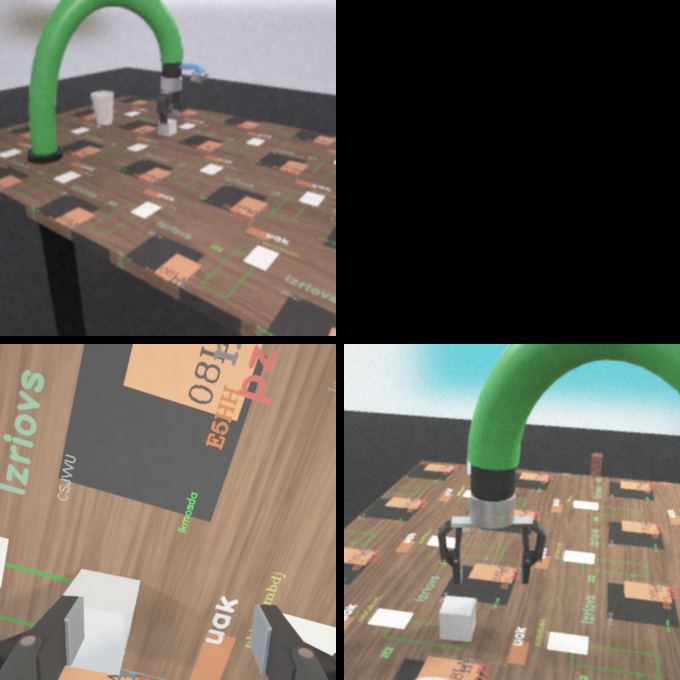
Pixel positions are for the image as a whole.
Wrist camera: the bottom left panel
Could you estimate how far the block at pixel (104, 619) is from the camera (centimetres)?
I'd say 15.9 centimetres.
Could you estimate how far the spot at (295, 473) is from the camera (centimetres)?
I'd say 17.6 centimetres.
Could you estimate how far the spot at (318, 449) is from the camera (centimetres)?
I'd say 17.2 centimetres.
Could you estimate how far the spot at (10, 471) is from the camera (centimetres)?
I'd say 18.1 centimetres.
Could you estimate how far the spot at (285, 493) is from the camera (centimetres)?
I'd say 17.9 centimetres.
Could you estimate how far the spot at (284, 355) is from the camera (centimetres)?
I'd say 16.0 centimetres.
